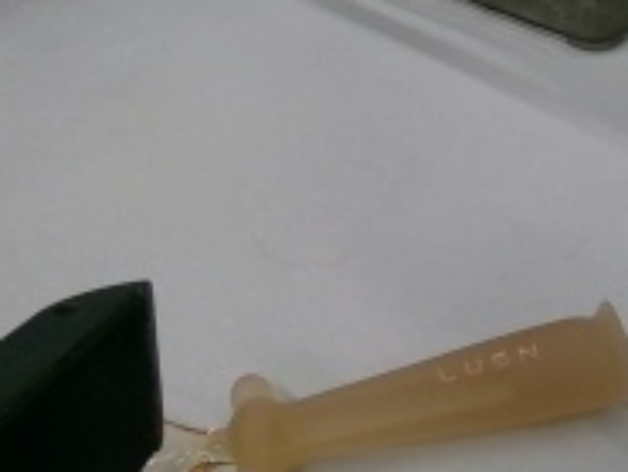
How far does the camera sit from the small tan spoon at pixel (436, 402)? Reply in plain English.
Around 13.7 cm.
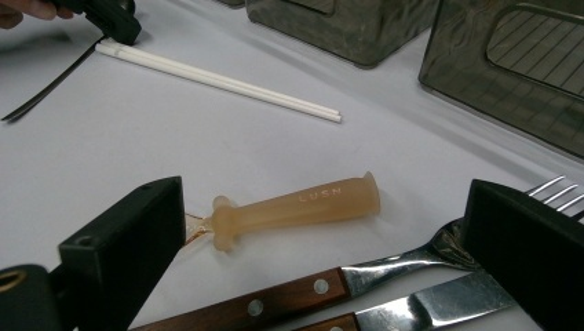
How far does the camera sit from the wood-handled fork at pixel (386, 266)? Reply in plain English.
Around 12.7 cm.
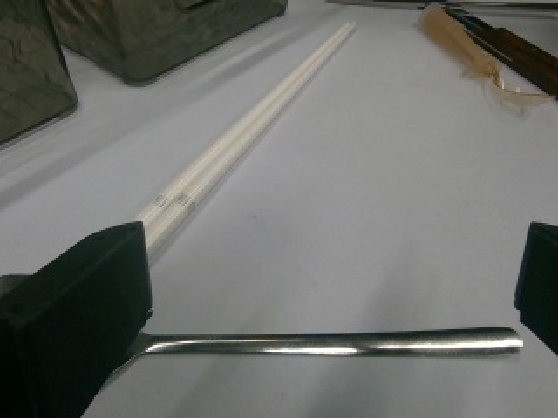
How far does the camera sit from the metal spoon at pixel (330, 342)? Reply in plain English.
Around 13.5 cm.
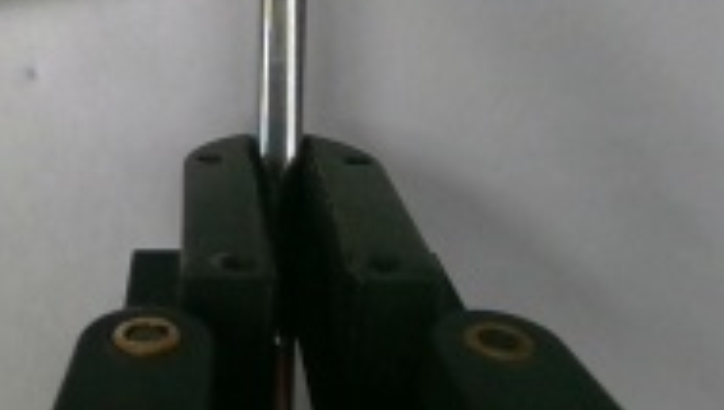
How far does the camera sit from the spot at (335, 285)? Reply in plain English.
Around 7.8 cm.
